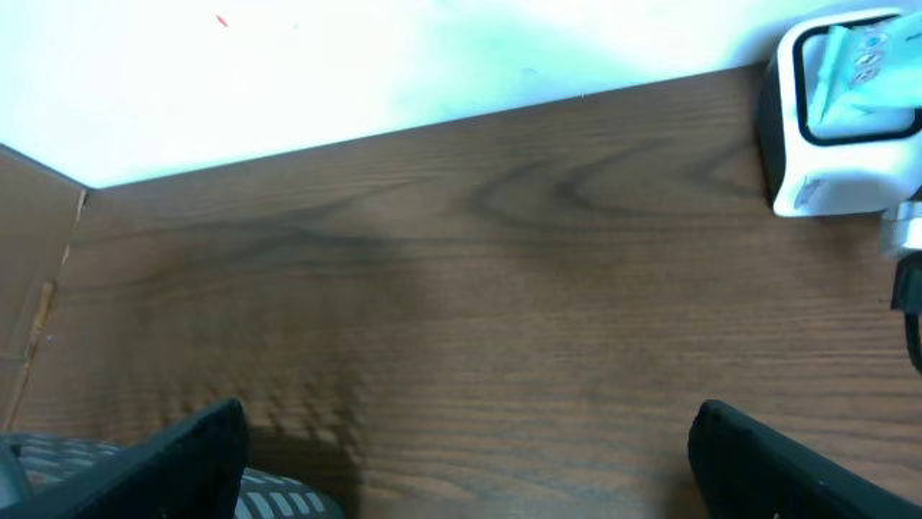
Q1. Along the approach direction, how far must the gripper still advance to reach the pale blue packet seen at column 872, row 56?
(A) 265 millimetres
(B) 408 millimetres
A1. (A)

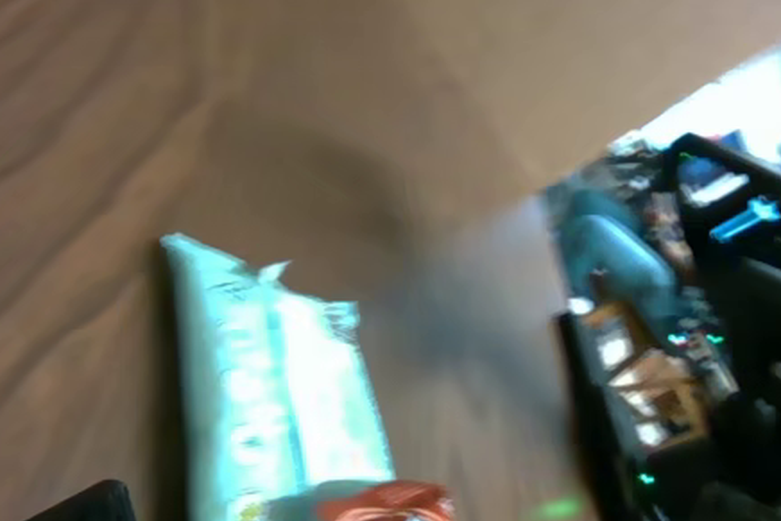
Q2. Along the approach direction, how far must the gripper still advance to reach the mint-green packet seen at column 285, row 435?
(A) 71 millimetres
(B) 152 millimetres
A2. (A)

